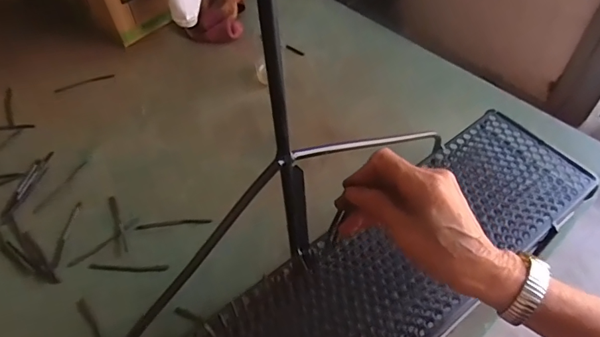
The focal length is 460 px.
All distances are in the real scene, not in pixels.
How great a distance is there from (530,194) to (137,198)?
0.493 metres

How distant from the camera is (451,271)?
13.46 inches

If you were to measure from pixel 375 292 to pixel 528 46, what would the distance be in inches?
59.43

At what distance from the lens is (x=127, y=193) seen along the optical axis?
632 millimetres

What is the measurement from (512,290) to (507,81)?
167.3 cm

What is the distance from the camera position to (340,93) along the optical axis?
73.3cm

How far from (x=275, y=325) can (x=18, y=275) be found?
342mm

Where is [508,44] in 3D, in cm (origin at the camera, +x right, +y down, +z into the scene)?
(77.6, -46.3, 169.6)

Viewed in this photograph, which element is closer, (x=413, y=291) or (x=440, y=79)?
(x=413, y=291)

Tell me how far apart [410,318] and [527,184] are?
205 millimetres

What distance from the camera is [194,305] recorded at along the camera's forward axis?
53.3cm

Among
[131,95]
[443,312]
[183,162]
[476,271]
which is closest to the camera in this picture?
[476,271]

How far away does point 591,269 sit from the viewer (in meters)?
1.159

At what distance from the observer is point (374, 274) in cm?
45.1

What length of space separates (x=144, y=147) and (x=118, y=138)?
45 mm

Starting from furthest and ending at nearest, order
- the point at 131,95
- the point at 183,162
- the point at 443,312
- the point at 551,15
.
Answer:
1. the point at 551,15
2. the point at 131,95
3. the point at 183,162
4. the point at 443,312

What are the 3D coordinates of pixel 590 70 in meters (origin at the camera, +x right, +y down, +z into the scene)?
(0.958, -0.323, 1.504)

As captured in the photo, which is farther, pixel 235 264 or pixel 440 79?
pixel 440 79

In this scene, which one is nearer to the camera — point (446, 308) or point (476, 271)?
point (476, 271)

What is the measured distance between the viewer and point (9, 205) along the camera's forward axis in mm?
616

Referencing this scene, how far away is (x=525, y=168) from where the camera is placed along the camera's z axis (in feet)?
1.698

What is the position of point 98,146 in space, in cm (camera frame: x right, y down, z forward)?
(-30.1, -3.2, 68.2)

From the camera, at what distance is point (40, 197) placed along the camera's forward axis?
0.627 m
